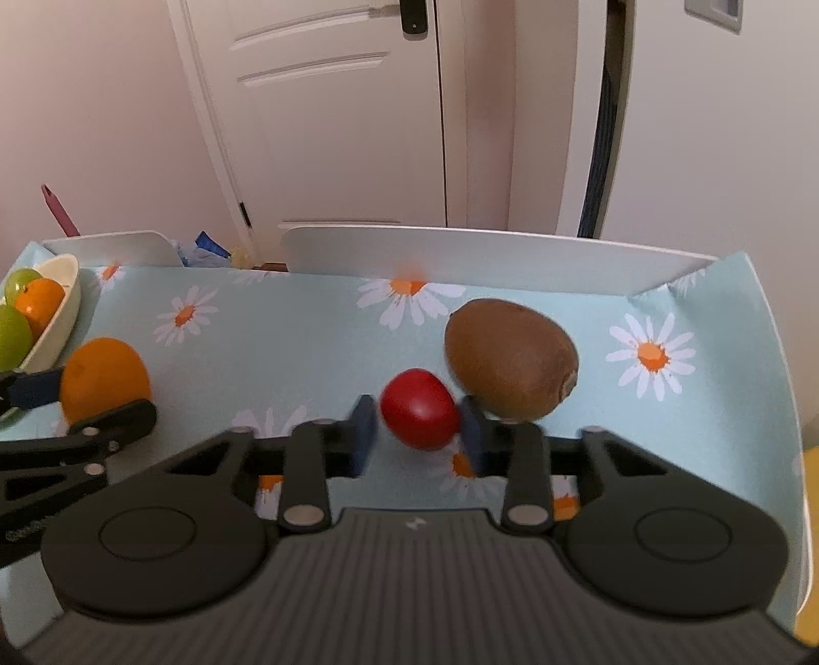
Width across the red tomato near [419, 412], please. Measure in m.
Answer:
Something like 0.034 metres.
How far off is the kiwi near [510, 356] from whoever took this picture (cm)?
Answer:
The kiwi near [510, 356] sits about 15.0 centimetres away.
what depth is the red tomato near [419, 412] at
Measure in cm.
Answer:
About 14.3 centimetres.
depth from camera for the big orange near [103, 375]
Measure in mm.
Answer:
Roughly 132 millimetres from the viewpoint.
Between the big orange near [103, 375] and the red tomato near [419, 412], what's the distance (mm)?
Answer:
147 millimetres
